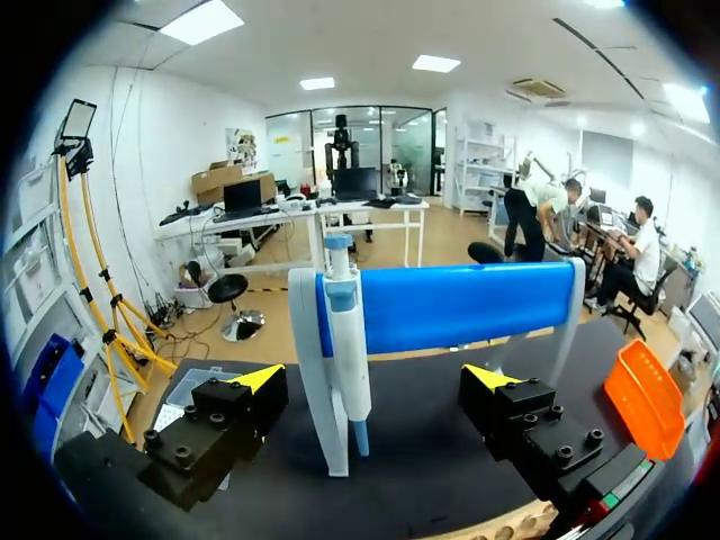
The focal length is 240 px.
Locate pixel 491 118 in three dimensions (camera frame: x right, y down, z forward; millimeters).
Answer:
(2282, -3127, 3364)

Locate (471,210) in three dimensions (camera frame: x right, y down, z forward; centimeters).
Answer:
(193.2, -136.9, 419.4)

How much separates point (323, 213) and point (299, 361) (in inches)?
59.20

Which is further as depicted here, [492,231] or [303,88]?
[303,88]

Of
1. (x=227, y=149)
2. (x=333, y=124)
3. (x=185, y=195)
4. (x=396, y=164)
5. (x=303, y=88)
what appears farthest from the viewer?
(x=333, y=124)

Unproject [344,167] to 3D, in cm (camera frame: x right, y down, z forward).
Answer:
(-33.1, -140.8, 268.4)

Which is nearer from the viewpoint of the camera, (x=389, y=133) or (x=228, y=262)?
(x=228, y=262)

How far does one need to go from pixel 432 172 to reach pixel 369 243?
11.305ft

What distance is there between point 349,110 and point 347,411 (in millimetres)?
5870

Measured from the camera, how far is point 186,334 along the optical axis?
4.945ft

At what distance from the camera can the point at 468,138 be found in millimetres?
3517

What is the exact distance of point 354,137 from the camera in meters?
4.787

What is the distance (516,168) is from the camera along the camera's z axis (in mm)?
3737

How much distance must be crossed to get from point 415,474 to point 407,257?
2.417 metres

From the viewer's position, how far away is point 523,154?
3.685 m

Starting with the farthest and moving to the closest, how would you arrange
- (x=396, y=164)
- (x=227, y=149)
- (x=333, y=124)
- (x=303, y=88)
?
1. (x=333, y=124)
2. (x=303, y=88)
3. (x=227, y=149)
4. (x=396, y=164)

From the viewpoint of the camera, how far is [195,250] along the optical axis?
219.3 centimetres

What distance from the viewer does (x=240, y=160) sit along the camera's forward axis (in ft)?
11.180

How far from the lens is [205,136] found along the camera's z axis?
226.7 centimetres

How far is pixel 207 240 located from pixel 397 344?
2.942 m

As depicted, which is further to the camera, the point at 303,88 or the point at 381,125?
the point at 381,125

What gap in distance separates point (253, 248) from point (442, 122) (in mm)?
4734

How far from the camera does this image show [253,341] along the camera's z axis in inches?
59.95
